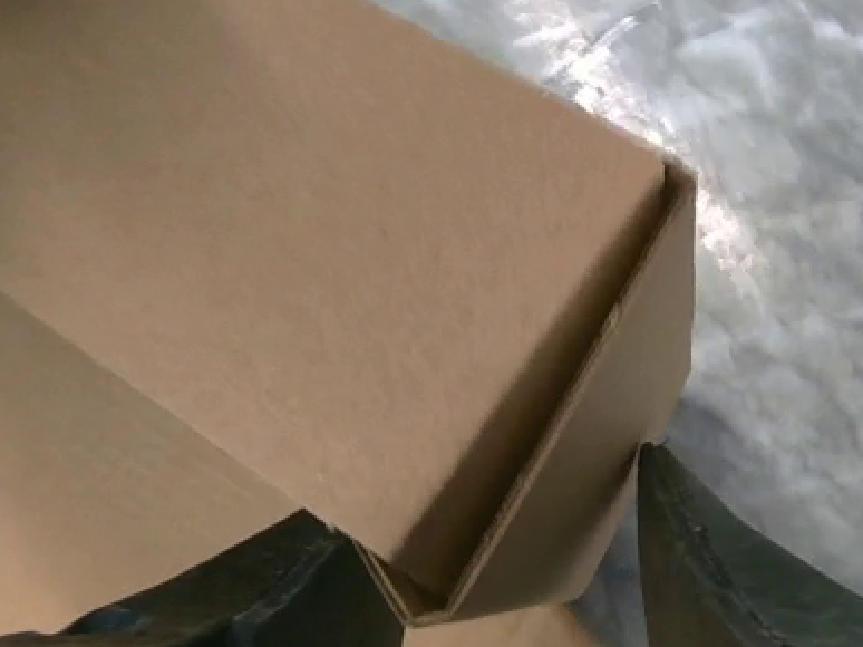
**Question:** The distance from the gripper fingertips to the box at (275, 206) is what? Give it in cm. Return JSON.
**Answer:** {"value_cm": 7.3}

